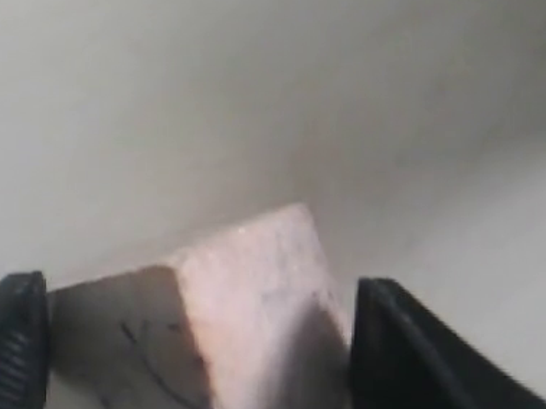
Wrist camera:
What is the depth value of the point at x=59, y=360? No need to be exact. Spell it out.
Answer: One hundred twenty-three millimetres.
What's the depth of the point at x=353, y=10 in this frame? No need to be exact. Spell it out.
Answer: One hundred fifty-nine millimetres.
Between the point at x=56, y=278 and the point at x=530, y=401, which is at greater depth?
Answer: The point at x=56, y=278.
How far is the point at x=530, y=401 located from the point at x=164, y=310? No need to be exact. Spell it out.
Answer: Forty-nine millimetres.
